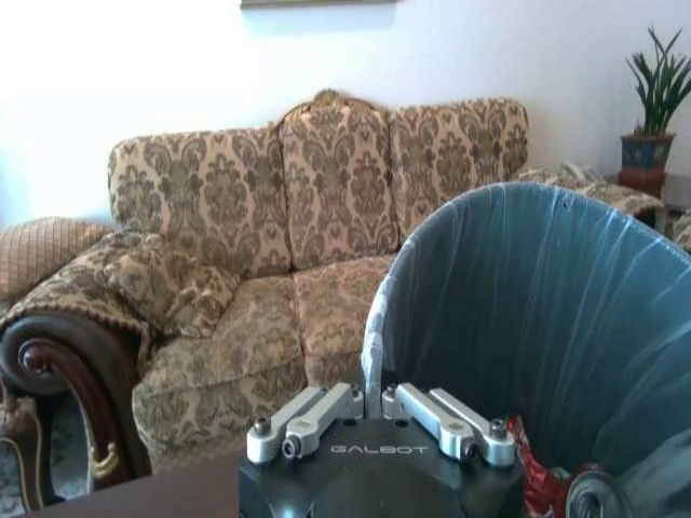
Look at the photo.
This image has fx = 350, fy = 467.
<question>need distance pixel <165, 157> to pixel <273, 368>
(in cm) Just the number.</question>
<answer>91</answer>
<question>Report the point-to-point distance between pixel <605, 85> and pixel <225, 274>. (in cm) Just the number.</question>
<answer>245</answer>
<question>Could you check which is nearer to the camera, pixel <165, 157> or pixel <605, 85>?</question>
<answer>pixel <165, 157></answer>
<question>Please tell me whether pixel <596, 82> or pixel <273, 368> is farther from the camera.</question>
<answer>pixel <596, 82></answer>
